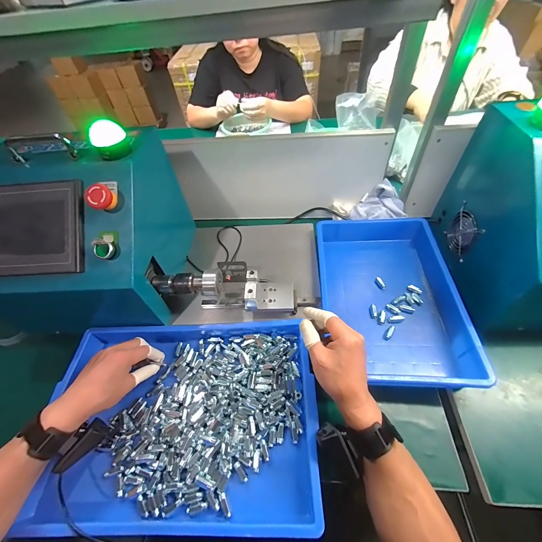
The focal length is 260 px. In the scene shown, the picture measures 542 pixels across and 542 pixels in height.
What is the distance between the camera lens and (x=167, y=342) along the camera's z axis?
53.1cm

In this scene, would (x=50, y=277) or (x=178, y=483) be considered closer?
(x=178, y=483)

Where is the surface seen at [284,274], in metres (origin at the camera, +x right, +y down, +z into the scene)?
(0.032, 0.007, 0.595)

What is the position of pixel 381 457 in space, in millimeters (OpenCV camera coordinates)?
(139, 234, 327)

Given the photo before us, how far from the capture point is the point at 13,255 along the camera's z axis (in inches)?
16.59

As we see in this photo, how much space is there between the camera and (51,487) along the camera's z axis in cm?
39.4

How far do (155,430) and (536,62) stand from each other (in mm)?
2832

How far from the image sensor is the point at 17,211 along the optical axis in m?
0.430

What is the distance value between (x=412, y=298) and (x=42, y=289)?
0.670 meters

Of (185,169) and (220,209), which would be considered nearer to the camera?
(185,169)

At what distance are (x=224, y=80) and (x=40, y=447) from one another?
127.2 centimetres

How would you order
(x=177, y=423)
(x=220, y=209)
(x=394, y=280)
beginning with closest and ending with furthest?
(x=177, y=423), (x=394, y=280), (x=220, y=209)

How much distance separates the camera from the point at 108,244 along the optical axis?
400mm

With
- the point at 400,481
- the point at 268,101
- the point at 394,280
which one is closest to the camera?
the point at 400,481

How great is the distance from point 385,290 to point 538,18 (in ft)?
7.907

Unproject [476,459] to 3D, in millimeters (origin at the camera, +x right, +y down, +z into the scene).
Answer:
(295, 269, 371)

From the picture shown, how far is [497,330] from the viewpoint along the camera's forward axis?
1.493ft

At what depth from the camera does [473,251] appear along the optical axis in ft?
1.636

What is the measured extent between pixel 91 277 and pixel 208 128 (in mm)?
900

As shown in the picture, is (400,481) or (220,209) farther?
(220,209)

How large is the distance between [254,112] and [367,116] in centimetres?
39.4

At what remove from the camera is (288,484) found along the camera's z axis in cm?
37.1

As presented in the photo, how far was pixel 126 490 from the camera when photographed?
0.378 meters
